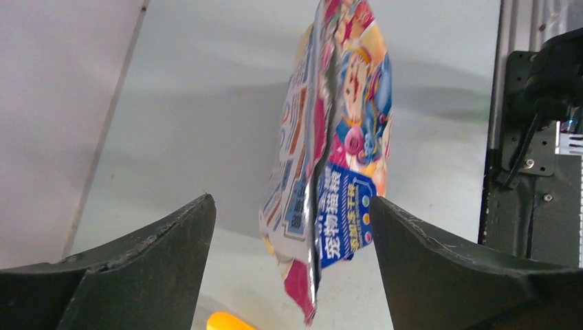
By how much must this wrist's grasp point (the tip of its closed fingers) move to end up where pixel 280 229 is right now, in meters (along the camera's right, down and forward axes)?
(-0.009, 0.037, 0.101)

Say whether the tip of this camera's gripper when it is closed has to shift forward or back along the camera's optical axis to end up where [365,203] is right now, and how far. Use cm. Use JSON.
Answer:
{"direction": "forward", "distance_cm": 18.3}

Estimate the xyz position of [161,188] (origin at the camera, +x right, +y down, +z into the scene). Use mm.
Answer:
(-250, 44, 559)

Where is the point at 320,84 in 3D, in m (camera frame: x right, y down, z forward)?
(0.020, -0.060, 0.217)

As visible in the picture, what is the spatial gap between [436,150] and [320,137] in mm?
345

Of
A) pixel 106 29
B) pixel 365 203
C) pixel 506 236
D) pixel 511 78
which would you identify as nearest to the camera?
pixel 365 203

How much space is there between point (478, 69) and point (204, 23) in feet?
1.746

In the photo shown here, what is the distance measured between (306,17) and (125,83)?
407 mm

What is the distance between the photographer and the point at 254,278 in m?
0.491

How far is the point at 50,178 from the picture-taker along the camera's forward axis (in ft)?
1.761

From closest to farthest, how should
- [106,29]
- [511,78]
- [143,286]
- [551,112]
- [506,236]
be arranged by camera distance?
1. [143,286]
2. [551,112]
3. [506,236]
4. [511,78]
5. [106,29]

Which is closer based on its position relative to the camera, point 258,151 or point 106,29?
point 258,151

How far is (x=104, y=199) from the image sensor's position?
58.0 cm

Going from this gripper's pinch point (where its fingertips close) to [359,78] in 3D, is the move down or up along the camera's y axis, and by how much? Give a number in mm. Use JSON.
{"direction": "up", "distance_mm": 111}

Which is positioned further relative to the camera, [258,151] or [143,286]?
[258,151]

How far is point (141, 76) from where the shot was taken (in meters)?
0.625

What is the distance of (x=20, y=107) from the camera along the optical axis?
47.7 cm

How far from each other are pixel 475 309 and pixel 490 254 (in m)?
0.021

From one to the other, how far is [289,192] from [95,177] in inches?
20.81

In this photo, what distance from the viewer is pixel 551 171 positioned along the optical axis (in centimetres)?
42.9

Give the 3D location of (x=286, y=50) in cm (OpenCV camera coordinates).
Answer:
(-1.4, -22.1, 56.7)

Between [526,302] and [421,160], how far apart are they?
460 mm

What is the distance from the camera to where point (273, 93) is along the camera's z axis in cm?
55.4

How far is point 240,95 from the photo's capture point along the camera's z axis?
566 mm

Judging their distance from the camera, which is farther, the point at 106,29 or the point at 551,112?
the point at 106,29

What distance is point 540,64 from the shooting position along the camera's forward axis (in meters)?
0.359

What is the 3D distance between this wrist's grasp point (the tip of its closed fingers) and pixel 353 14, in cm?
21.0
